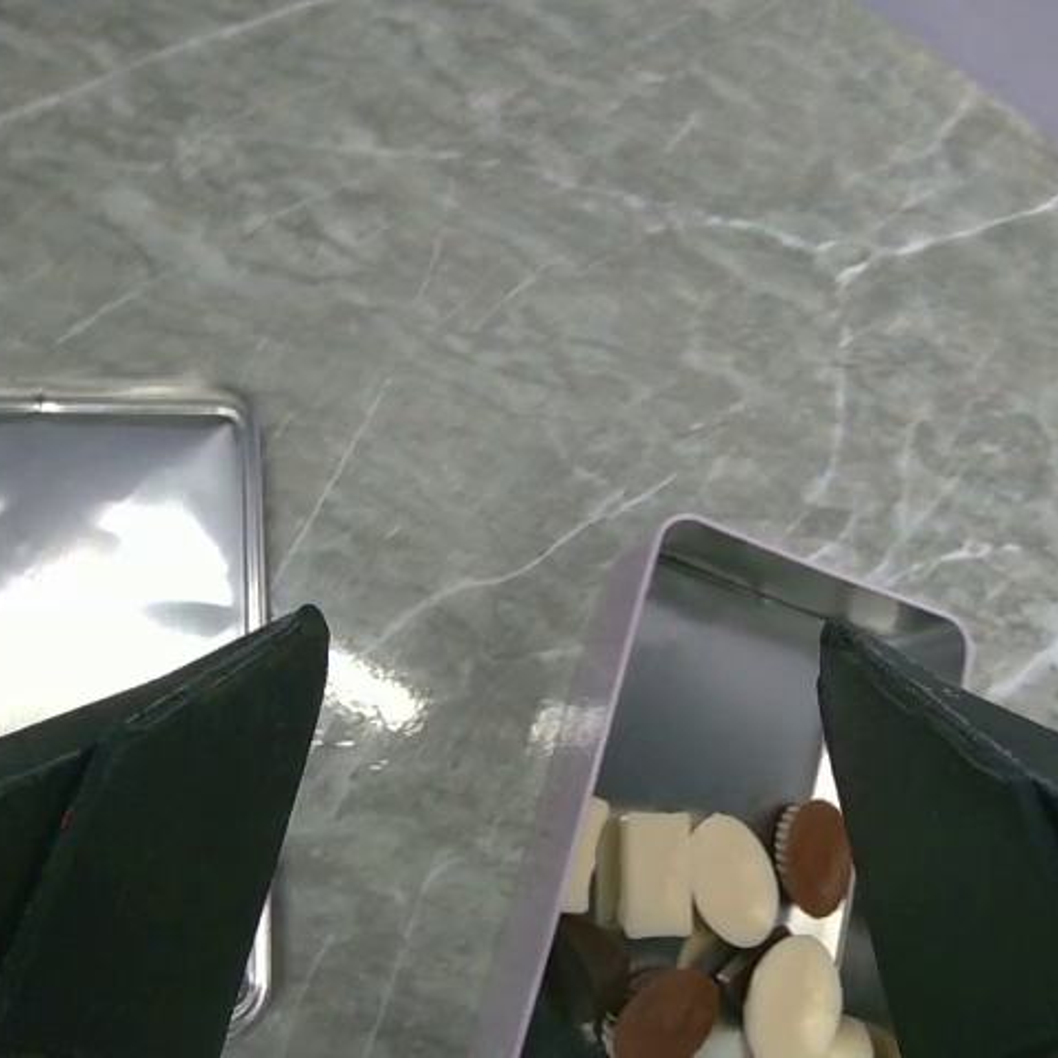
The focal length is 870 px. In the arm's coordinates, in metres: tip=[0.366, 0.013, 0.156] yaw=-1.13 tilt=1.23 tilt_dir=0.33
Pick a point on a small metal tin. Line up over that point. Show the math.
Small metal tin: at (84, 523)
Where the gripper would land: (446, 725)
Error right in the image: about -0.115 m
Error up in the image: about 0.054 m
Image right, in the arm's axes = (cos(yaw), sin(yaw)) = (cos(-1.13), sin(-1.13)) = (0.427, -0.904)
Image up, in the arm's axes = (-sin(yaw), cos(yaw)) = (0.904, 0.427)
Move = error right * image right + error up * image up = -0.115 * (0.427, -0.904) + 0.054 * (0.904, 0.427) = (0.000, 0.127) m
Goal = tip + move = (0.366, 0.013) + (0.000, 0.127) = (0.366, 0.140) m
Distance to move = sqrt(0.000^2 + 0.127^2) = 0.127 m
Lined up before the move (within 0.02 m)? 0.127 >= 0.02, so no
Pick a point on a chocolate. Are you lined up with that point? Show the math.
Chocolate: at (810, 847)
Where the gripper would land: (446, 725)
Error right in the image: about 0.118 m
Error up in the image: about -0.036 m
Image right, in the arm's axes = (cos(yaw), sin(yaw)) = (cos(-1.13), sin(-1.13)) = (0.427, -0.904)
Image up, in the arm's axes = (-sin(yaw), cos(yaw)) = (0.904, 0.427)
Move = error right * image right + error up * image up = 0.118 * (0.427, -0.904) + (-0.036) * (0.904, 0.427) = (0.018, -0.122) m
Goal = tip + move = (0.366, 0.013) + (0.018, -0.122) = (0.384, -0.109) m
Distance to move = sqrt(0.018^2 + (-0.122)^2) = 0.123 m
Lined up (within 0.02 m)? 0.123 >= 0.02, so no
